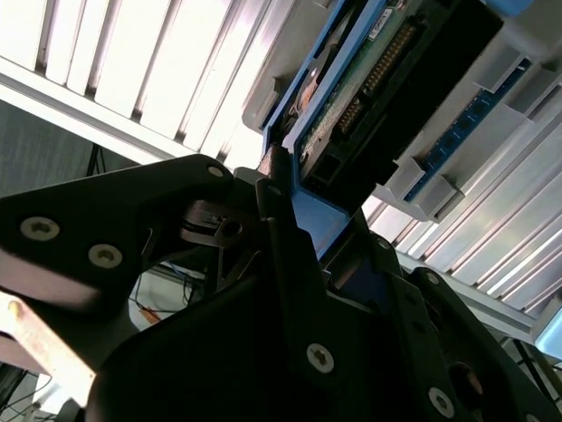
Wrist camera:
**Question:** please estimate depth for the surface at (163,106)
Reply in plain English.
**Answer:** The range from the camera to the surface at (163,106) is 302 mm.

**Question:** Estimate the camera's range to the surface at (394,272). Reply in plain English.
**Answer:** Relative to the camera, the surface at (394,272) sits at a depth of 114 mm.

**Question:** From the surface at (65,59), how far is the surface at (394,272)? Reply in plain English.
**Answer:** The surface at (65,59) and the surface at (394,272) sit about 302 mm from each other.

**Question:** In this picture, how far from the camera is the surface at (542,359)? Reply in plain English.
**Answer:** Relative to the camera, the surface at (542,359) sits at a depth of 1432 mm.

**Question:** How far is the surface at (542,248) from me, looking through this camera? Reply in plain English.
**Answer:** The depth of the surface at (542,248) is 374 mm.

